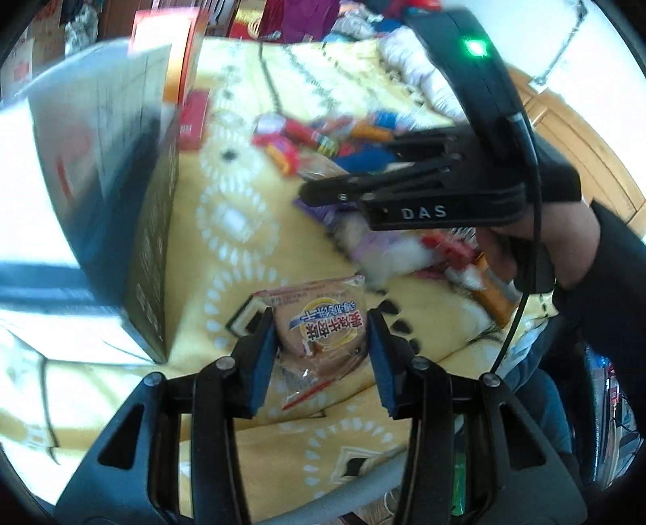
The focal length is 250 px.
(1) Is the yellow patterned cloth @ (226, 250) less than 0.4 m from the camera? (Y/N)
Solution: Y
(2) Depth of the black box @ (152, 242) from the viewer? A rough figure will do.
Solution: 0.11 m
(3) Tell me how far into the scene the brown round-biscuit packet @ (321, 323) sits, measured from the camera. A rough figure will do.
Solution: 0.10 m
(4) How far does the camera sit from the point at (126, 222)? A rough figure will do.
Solution: 0.08 m
(5) I'm trying to figure out how much farther back the point at (233, 289) is than the point at (273, 345). Any idea? A rough figure will do.
Solution: 0.06 m
